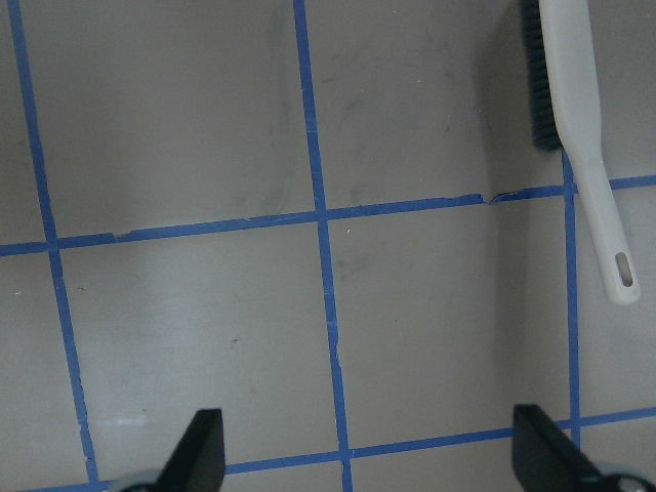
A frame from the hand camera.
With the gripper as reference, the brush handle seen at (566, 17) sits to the right.
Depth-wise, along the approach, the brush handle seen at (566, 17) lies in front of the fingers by 24.1 cm.
